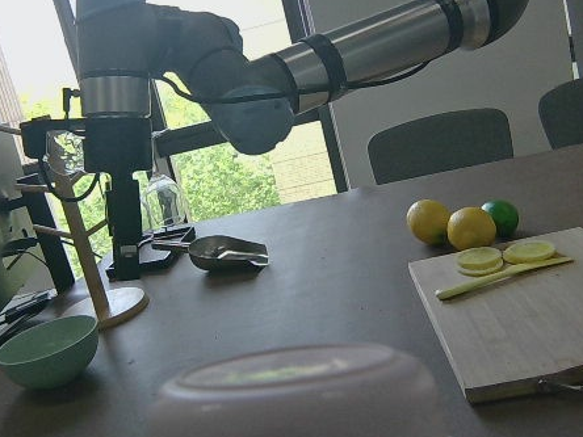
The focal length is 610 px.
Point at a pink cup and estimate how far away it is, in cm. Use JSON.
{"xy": [297, 411], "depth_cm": 8.2}
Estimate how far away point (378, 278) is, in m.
0.883
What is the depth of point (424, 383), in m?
0.091
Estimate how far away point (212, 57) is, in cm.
69.0
